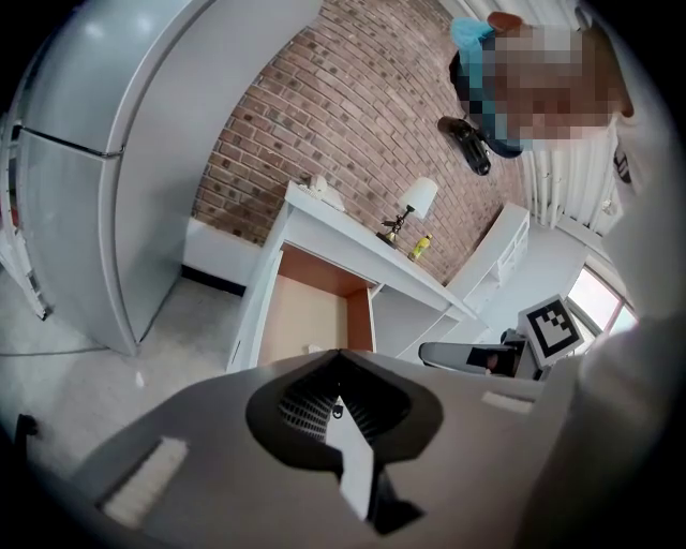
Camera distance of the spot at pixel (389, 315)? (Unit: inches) 39.1in.
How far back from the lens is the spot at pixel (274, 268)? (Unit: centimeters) 32.3cm.
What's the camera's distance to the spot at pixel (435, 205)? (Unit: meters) 1.050m.
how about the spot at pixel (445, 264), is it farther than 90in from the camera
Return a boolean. False
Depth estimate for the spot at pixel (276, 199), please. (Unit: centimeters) 73.2cm.
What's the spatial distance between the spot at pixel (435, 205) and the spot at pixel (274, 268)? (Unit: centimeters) 121.4cm.
